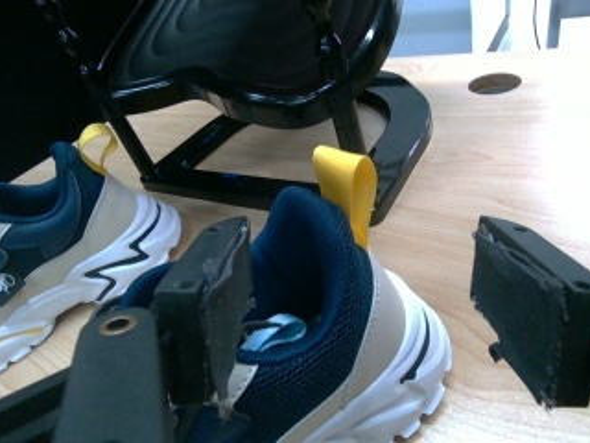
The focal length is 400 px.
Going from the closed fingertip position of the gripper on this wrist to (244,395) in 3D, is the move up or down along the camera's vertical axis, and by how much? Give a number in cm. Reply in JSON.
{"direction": "down", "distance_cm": 4.6}

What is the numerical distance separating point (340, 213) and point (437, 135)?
245 mm

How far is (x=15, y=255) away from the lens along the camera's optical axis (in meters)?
0.26

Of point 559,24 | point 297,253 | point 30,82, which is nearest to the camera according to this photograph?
point 297,253

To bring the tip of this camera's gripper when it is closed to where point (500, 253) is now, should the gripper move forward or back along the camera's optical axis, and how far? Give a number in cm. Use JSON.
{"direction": "back", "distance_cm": 2.4}

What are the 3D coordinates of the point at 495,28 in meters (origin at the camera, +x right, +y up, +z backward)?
(0.962, 0.927, -1.839)

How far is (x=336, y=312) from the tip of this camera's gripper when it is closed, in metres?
0.03

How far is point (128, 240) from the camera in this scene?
0.967ft

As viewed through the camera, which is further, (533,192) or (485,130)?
(485,130)

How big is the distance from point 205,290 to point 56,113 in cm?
104.6

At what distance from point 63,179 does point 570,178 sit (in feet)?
1.11

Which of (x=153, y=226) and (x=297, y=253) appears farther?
(x=153, y=226)

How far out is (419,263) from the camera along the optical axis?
24.4 centimetres

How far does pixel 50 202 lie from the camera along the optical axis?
0.30 metres

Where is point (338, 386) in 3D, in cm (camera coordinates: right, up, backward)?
(1.6, -5.8, -14.0)

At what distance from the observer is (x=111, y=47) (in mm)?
386

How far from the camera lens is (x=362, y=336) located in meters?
0.14

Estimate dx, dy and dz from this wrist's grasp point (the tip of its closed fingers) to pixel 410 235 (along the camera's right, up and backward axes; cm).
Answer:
(6.0, -0.3, -15.3)

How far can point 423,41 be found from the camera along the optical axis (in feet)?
5.37

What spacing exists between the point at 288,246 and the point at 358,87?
4.48 inches

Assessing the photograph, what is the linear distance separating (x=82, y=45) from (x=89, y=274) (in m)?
0.20

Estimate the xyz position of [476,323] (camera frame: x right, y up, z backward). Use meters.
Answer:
(0.095, -0.053, -0.201)

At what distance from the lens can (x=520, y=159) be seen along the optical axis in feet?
0.94

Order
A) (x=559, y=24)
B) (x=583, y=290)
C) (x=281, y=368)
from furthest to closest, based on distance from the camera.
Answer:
(x=559, y=24) → (x=281, y=368) → (x=583, y=290)

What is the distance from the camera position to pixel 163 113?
1.973 feet

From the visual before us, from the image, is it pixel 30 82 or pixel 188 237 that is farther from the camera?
pixel 30 82

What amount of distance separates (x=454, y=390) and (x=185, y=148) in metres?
0.37
